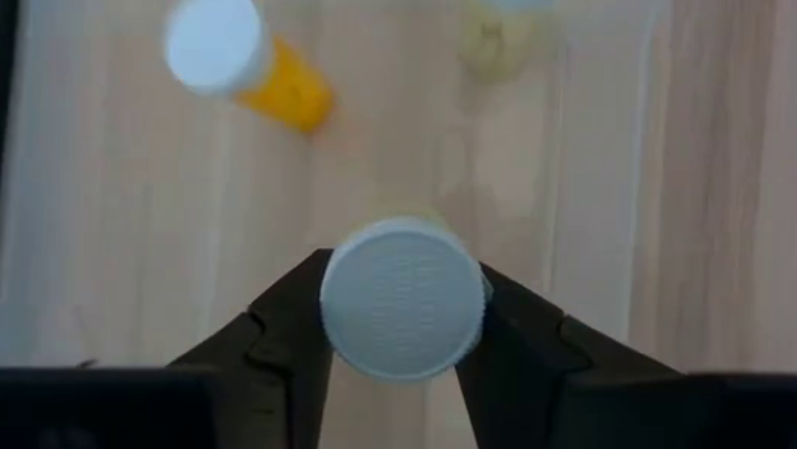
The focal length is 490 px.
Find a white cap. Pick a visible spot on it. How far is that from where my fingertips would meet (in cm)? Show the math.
Where the fingertips would meet: at (397, 279), depth ≈ 11.0 cm
White cap: at (402, 300), depth ≈ 7.8 cm
Ahead = object depth - fingertip depth = 7.8 - 11.0 = -3.2 cm
Right of the fingertips ≈ -0.2 cm
Down from the fingertips ≈ -0.2 cm
Total distance = sqrt(ahead^2 + right^2 + down^2) = sqrt((-3.2)^2 + (-0.2)^2 + (-0.2)^2) = 3.2 cm
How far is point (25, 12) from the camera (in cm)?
23.1
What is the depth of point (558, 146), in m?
0.175
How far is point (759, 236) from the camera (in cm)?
15.9
